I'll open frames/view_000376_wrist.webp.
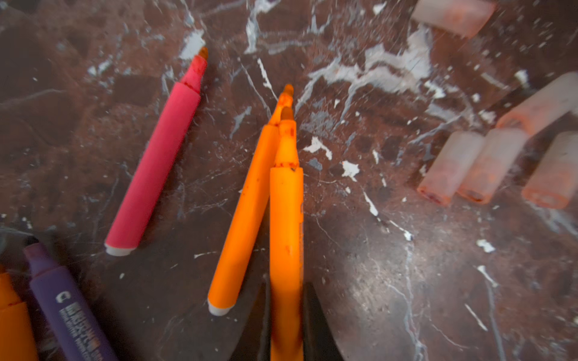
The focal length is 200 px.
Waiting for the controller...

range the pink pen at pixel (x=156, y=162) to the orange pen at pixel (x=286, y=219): 8 centimetres
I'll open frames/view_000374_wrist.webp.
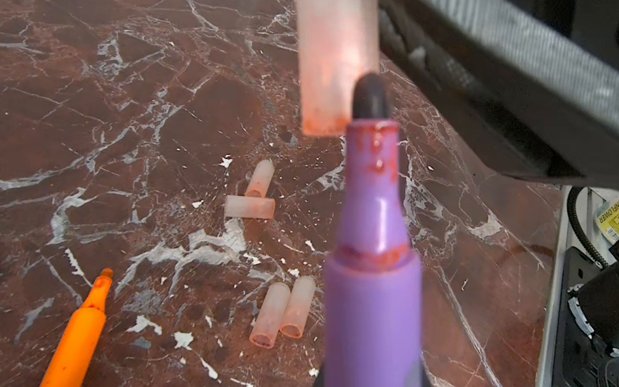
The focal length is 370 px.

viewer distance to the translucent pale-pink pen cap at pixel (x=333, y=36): 7 centimetres
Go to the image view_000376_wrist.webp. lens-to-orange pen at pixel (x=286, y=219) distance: 8 centimetres
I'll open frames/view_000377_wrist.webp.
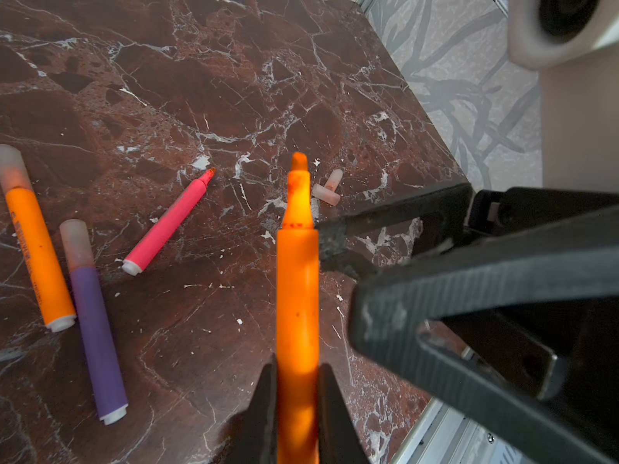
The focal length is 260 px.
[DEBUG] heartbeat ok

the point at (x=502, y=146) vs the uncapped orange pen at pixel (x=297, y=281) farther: the point at (x=502, y=146)
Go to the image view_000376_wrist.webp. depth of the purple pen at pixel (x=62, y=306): 11 centimetres
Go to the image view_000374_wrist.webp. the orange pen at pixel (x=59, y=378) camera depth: 20 centimetres
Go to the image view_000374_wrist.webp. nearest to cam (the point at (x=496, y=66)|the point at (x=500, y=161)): the point at (x=496, y=66)
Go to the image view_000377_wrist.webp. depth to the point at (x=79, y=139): 22 centimetres
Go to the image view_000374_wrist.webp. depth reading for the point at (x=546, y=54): 6 centimetres
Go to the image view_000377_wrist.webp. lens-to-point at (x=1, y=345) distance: 15 centimetres
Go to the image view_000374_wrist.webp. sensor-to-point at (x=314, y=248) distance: 31 centimetres
